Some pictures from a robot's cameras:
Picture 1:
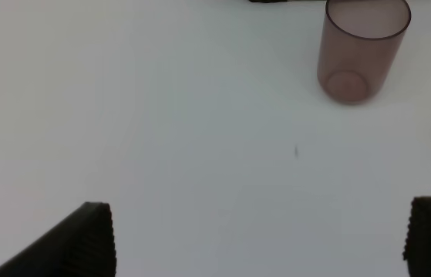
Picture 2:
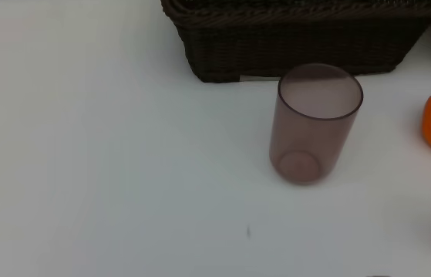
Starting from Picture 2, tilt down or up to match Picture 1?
Down

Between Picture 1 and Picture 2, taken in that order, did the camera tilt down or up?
Up

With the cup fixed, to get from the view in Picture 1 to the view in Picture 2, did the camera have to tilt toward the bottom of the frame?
No

